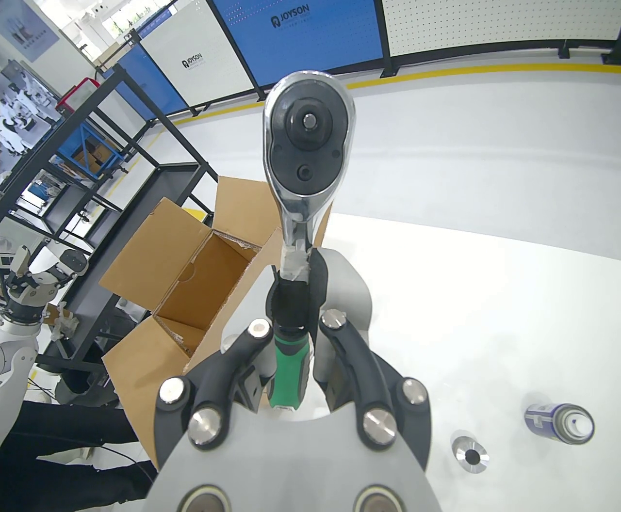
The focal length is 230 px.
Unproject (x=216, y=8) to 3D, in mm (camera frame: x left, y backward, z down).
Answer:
(847, -2033, -2413)

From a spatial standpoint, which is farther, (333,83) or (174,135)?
(174,135)

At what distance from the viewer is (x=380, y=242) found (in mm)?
525

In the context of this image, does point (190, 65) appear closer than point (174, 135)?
No

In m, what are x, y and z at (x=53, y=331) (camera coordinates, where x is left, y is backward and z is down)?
(0.768, -0.677, 0.219)

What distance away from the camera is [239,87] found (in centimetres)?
267.6

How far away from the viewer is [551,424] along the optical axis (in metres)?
0.26

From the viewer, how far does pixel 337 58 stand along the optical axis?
6.822 ft

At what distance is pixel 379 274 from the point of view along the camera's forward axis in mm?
493

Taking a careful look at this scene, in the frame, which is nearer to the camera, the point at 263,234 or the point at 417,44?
the point at 263,234

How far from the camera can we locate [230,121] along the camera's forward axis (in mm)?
2752

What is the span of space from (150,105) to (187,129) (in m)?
3.21

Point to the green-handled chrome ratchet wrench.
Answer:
(309, 142)

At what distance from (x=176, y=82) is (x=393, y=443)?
13.705ft

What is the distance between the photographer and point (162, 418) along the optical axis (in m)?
0.06

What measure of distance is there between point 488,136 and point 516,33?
2.983 ft

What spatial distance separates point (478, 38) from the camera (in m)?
1.47

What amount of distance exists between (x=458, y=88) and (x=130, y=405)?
7.343ft
